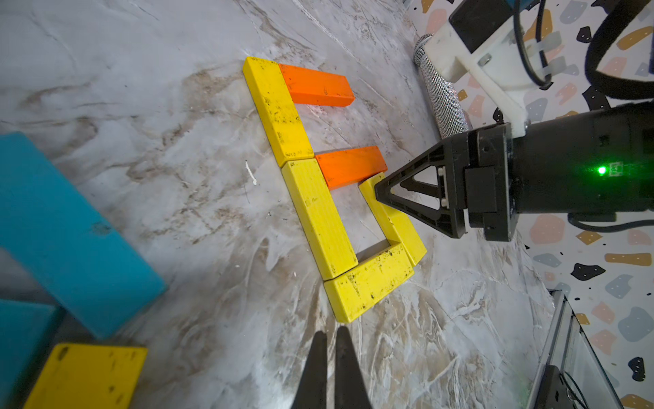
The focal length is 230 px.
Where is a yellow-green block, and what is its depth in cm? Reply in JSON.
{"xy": [89, 375], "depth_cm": 8.8}
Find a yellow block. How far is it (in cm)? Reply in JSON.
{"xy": [264, 78], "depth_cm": 18.9}
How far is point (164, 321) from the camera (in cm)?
11.6
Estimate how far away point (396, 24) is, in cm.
45.8
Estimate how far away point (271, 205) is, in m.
0.171
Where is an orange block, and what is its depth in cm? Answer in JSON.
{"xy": [314, 87], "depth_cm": 22.3}
